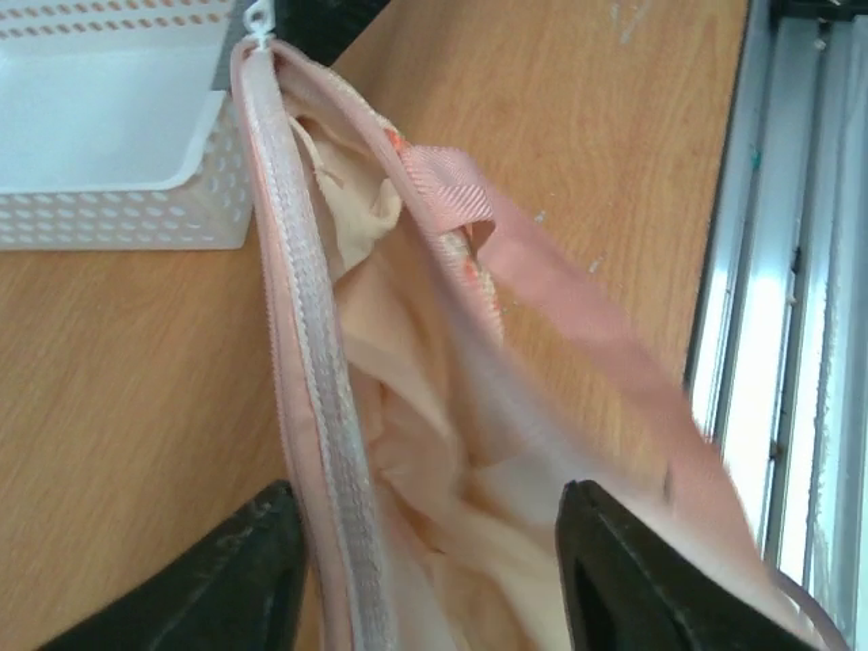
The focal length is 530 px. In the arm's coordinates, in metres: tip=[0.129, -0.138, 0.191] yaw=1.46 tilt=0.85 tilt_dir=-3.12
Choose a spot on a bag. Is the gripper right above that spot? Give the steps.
Bag: at (312, 339)
Where the gripper would land: (490, 529)
Offset right in the image ~ -0.022 m
Offset up in the image ~ 0.030 m
Image right, in the arm's axes = (cos(yaw), sin(yaw)) = (cos(1.46), sin(1.46)) = (0.111, 0.994)
Image up, in the arm's axes = (-sin(yaw), cos(yaw)) = (-0.994, 0.111)
Move = offset right * image right + offset up * image up = -0.022 * (0.111, 0.994) + 0.030 * (-0.994, 0.111) = (-0.032, -0.019) m
Target = tip + move = (0.129, -0.138) + (-0.032, -0.019) = (0.097, -0.157) m
Distance to move = sqrt((-0.032)**2 + (-0.019)**2) = 0.037 m
Lined up (within 0.02 m)? 0.037 >= 0.02, so no
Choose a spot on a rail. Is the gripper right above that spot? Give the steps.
Rail: at (787, 271)
Where the gripper would land: (490, 529)
Offset right in the image ~ 0.167 m
Offset up in the image ~ 0.134 m
Image right, in the arm's axes = (cos(yaw), sin(yaw)) = (cos(1.46), sin(1.46)) = (0.111, 0.994)
Image up, in the arm's axes = (-sin(yaw), cos(yaw)) = (-0.994, 0.111)
Move = offset right * image right + offset up * image up = 0.167 * (0.111, 0.994) + 0.134 * (-0.994, 0.111) = (-0.115, 0.181) m
Target = tip + move = (0.129, -0.138) + (-0.115, 0.181) = (0.014, 0.043) m
Distance to move = sqrt((-0.115)**2 + 0.181**2) = 0.214 m
Lined up (within 0.02 m)? 0.214 >= 0.02, so no
